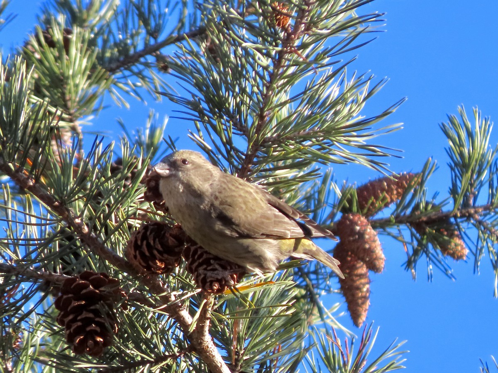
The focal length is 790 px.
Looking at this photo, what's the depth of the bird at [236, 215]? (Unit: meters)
0.562 m.
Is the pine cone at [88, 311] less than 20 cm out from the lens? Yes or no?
No.
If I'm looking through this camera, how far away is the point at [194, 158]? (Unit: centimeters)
56.5 cm.
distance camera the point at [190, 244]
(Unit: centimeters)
48.8 cm.
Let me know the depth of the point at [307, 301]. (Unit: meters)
0.594 m.
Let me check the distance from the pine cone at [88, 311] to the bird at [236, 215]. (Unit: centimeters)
14.9 cm.
